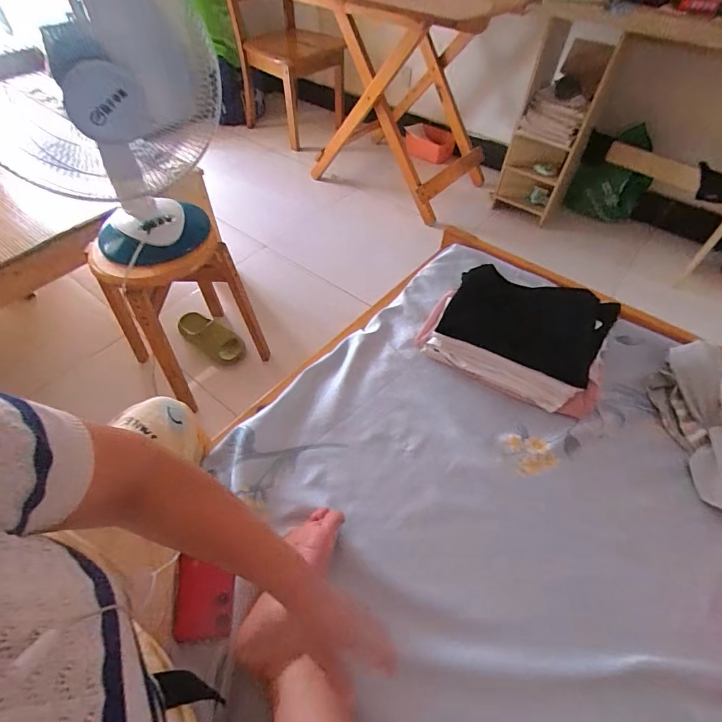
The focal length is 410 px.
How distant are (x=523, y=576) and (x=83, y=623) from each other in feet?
1.776

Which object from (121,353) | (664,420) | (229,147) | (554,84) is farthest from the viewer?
(229,147)

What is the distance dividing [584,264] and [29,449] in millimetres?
1976

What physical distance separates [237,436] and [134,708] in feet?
1.478

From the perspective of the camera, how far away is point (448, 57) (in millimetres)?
1912

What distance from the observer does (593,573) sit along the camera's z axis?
1.895 ft

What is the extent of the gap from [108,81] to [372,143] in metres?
1.717

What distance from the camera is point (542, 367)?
742 mm

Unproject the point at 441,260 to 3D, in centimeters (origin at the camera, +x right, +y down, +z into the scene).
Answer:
(19.9, -24.7, 100.7)

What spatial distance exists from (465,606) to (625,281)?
1.596 metres

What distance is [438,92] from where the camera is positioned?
75.80 inches

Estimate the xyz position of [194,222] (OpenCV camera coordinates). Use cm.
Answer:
(-41.5, -34.6, 101.7)

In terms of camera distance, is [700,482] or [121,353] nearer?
[700,482]

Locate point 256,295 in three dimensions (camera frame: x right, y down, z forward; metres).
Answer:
(-0.388, -0.240, 1.506)

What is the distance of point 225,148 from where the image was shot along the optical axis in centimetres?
212.5

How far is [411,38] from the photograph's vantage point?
1454 mm

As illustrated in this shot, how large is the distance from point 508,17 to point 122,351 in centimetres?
184.1

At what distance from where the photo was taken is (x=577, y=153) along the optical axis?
159.5 centimetres

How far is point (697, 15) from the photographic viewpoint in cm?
127.7

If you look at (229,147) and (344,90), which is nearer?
(229,147)

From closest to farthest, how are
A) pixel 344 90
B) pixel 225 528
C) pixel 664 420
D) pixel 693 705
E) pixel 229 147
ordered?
pixel 225 528
pixel 693 705
pixel 664 420
pixel 229 147
pixel 344 90

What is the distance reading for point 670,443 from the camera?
71.2 centimetres

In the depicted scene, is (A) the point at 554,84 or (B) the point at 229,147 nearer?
(A) the point at 554,84
